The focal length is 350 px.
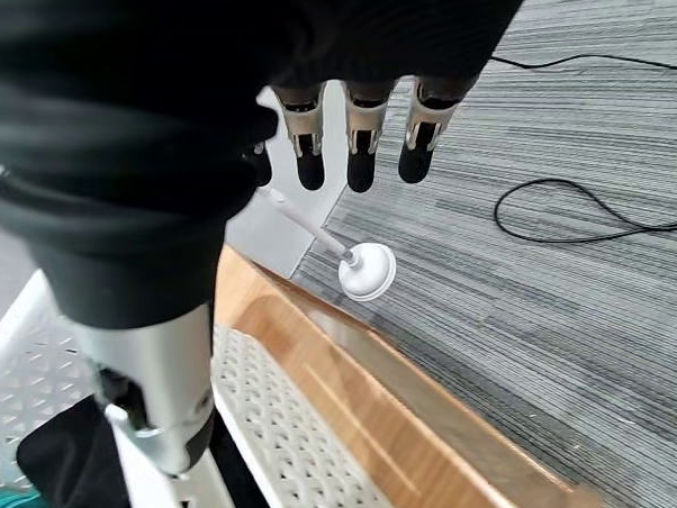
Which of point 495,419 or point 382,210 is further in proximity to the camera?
point 382,210

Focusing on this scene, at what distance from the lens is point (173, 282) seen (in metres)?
0.06

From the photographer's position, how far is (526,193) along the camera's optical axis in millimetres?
709

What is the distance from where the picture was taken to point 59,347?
7.38 inches

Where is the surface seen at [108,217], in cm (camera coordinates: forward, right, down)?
(5.2, -3.4, -0.5)

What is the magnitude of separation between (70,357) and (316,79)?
20.6 centimetres

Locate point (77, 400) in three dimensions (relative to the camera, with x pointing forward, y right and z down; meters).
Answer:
(0.198, -0.151, 0.085)

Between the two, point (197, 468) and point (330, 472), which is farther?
point (330, 472)

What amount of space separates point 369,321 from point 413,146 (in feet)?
2.08

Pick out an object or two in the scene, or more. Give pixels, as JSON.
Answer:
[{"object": "small white suction-cup fitting", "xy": [363, 271]}]

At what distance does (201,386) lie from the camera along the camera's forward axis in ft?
0.27

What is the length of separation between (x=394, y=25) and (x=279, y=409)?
0.635ft

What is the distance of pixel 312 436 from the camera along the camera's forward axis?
0.637 ft

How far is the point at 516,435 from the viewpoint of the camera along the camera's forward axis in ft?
1.77

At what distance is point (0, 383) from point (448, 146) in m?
0.85

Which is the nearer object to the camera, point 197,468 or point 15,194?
point 15,194

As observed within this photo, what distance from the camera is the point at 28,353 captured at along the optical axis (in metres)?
0.18

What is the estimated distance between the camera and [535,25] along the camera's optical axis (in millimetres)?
852
